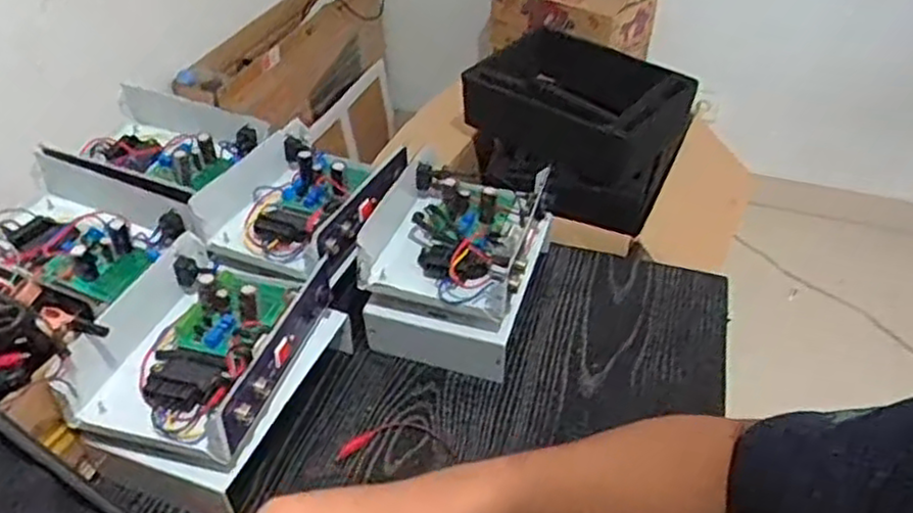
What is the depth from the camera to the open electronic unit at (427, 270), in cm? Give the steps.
Edge pixels: (430, 152), (430, 366)
True size parallel to the image plane ≈ 22.7 cm
Apparent size = 366 − 152 = 214 px
Focal length ≈ 720 px
Depth = focal length × true size / apparent size = 720 × 22.7 / 214 = 76.4 cm
